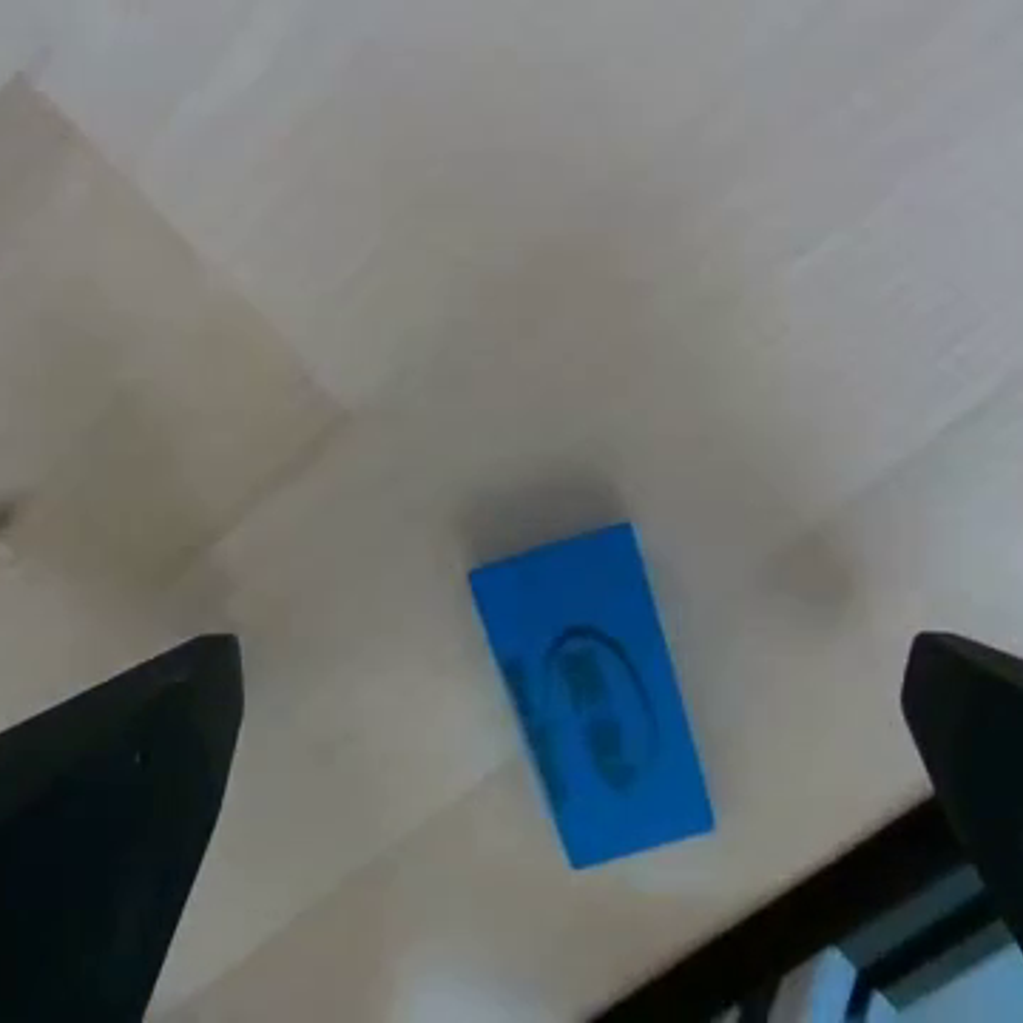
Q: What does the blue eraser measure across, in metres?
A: Approximately 0.021 m.
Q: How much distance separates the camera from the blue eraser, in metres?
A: Approximately 0.116 m.
